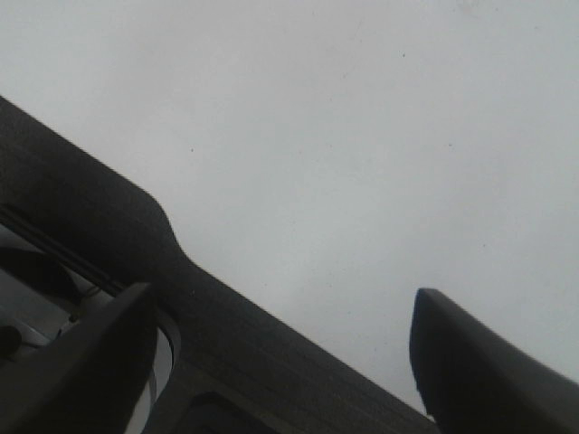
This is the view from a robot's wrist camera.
Guess how far the surface at (31, 99) is from the lens.
[1] 8.6 cm
[2] 31.2 cm
[3] 16.4 cm
[4] 59.4 cm
Answer:
2
Give me the range from the camera to the surface at (309, 49).
[1] 15.6 cm
[2] 34.1 cm
Answer:
2
How far into the scene is the surface at (118, 134), counting from the camera?
[1] 127.2 cm
[2] 253.9 cm
[3] 31.9 cm
[4] 63.7 cm
Answer:
3
What is the distance between the surface at (118, 134) and the surface at (564, 142), measured point to point?
[1] 158.3 cm
[2] 73.1 cm
[3] 33.8 cm
[4] 15.6 cm
Answer:
3
How much distance separates the camera from the surface at (392, 230)?
[1] 23.1 cm
[2] 11.0 cm
[3] 33.4 cm
[4] 16.0 cm
Answer:
3
So how far is the surface at (542, 139) from the surface at (309, 49)?
[1] 31.6 cm
[2] 19.4 cm
Answer:
2
depth from camera for the surface at (354, 193)
[1] 52.2 cm
[2] 33.4 cm
Answer:
2
Could you tell me how far apart the surface at (392, 230) and the surface at (354, 193) really are?
[1] 16.3 cm
[2] 3.9 cm
[3] 8.0 cm
Answer:
2
